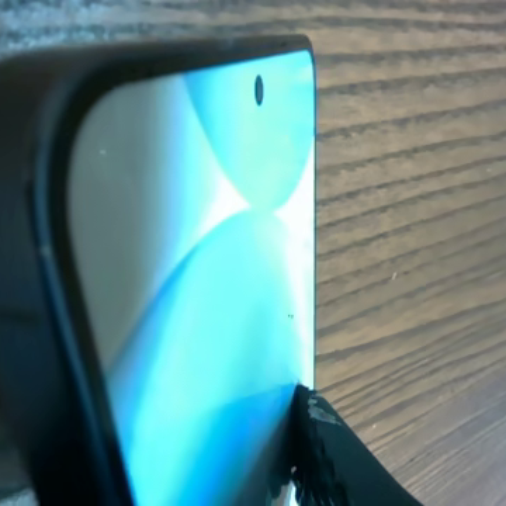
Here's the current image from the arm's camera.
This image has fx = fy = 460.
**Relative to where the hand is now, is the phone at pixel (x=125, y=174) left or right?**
Pretty sure it's left.

